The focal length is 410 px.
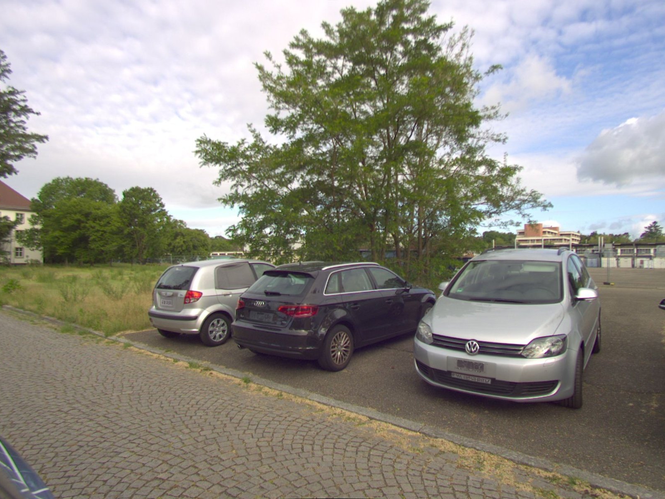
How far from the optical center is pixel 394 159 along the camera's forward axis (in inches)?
521

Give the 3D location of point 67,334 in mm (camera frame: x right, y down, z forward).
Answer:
(-5664, 1775, 8915)

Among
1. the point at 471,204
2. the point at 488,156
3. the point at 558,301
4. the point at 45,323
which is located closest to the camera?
the point at 558,301

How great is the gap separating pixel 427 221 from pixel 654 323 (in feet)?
29.8

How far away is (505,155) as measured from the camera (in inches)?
629

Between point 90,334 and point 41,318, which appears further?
point 41,318

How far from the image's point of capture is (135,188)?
59.2 metres

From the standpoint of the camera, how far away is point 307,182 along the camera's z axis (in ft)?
43.9

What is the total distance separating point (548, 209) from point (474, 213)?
471cm

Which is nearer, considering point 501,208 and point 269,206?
point 269,206

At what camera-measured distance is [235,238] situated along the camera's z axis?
1288 cm

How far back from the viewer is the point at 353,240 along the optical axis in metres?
12.5

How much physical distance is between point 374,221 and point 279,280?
26.3 ft

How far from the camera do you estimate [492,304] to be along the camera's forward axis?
4537 millimetres

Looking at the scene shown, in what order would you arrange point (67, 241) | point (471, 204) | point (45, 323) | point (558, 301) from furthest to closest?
point (67, 241)
point (471, 204)
point (45, 323)
point (558, 301)

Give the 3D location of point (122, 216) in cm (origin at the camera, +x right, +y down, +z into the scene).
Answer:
(-2796, -421, 5541)

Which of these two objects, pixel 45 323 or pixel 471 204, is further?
pixel 471 204

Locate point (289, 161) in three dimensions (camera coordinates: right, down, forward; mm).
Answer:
(-1215, -2394, 11645)

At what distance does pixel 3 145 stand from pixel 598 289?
6759 cm

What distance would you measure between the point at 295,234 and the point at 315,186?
9.22 feet

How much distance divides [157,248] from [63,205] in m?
18.6

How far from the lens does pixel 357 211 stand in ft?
47.8

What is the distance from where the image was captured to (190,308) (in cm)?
698
